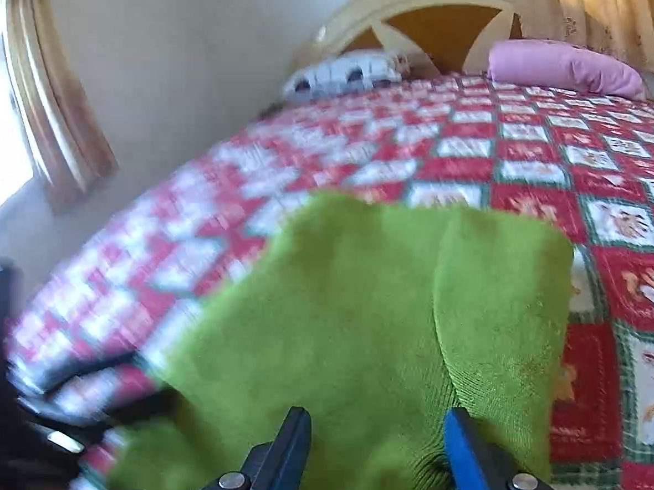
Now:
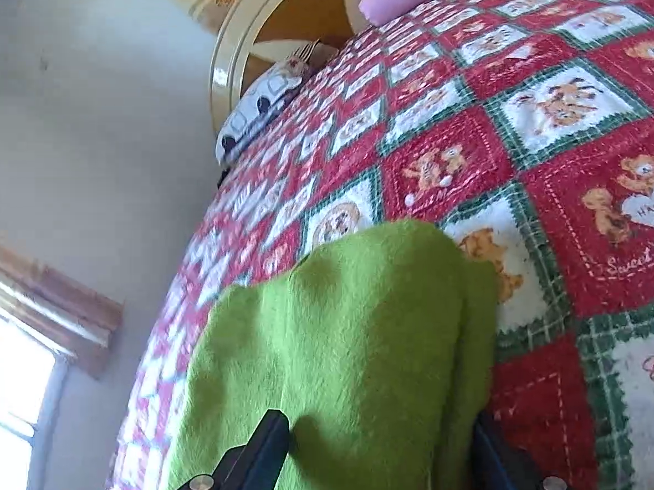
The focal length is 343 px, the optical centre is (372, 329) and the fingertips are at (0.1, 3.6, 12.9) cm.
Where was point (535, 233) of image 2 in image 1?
[595, 273]
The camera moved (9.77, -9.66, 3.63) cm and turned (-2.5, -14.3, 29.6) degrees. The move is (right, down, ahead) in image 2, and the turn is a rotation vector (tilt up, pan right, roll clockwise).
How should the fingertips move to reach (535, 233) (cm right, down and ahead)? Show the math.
Same point in image 1: (595, 273)
Lens distortion: too large to triangulate
Depth by eye ≈ 13.1 cm
Right of the camera ≈ 7.0 cm
Down from the camera ≈ -4.1 cm
From the fingertips = (right, down, depth) − fingertips = (7.0, -4.1, 13.1) − (0.1, 3.6, 12.9) = (6.9, -7.7, 0.2) cm
Between the fingers? no
